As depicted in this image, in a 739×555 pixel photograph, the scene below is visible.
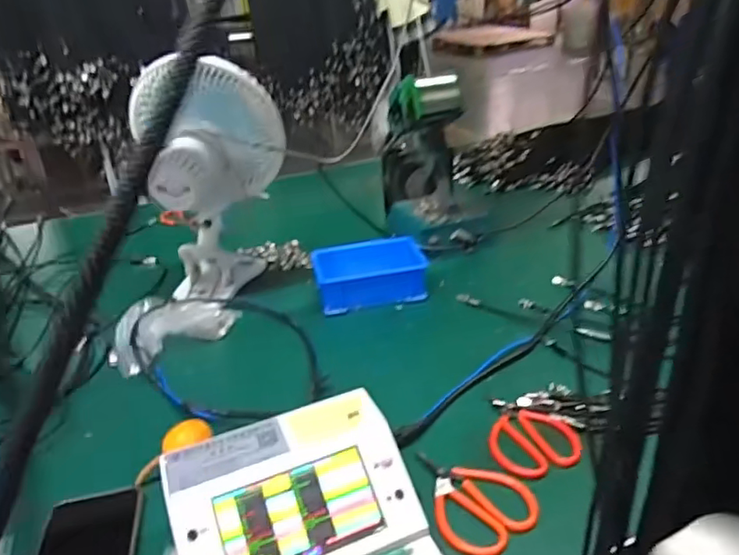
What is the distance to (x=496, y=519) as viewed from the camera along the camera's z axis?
17.85 inches

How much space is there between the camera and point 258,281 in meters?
0.837

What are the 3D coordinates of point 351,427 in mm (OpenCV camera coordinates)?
(-14, 117, 447)

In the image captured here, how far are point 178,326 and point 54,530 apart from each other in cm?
27.4

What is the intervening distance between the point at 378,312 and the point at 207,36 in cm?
119.5

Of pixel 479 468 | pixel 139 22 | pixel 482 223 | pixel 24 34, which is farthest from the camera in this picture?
pixel 139 22

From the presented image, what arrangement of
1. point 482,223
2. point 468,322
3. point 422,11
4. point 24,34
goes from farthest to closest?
point 422,11 → point 24,34 → point 482,223 → point 468,322

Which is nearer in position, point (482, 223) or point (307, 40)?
point (482, 223)

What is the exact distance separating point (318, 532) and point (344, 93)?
5.056 ft

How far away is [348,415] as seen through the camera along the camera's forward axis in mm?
453

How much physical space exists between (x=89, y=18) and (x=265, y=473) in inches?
54.24

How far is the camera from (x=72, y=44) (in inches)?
54.97

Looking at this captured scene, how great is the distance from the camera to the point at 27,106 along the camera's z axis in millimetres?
1447

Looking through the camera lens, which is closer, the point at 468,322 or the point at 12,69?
the point at 468,322

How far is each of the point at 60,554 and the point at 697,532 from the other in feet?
1.638

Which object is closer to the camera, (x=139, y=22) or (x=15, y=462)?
(x=15, y=462)

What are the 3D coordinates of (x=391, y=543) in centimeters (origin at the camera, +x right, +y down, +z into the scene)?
(1.6, 19.1, 41.0)

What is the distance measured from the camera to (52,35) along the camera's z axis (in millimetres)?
1366

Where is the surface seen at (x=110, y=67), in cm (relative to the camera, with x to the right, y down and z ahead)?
(-67.0, -54.3, 147.8)

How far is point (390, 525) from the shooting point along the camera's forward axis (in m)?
0.416

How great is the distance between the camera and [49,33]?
1.359 metres

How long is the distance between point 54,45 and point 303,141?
2.337 ft

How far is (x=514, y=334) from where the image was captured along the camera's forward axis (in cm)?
68.0
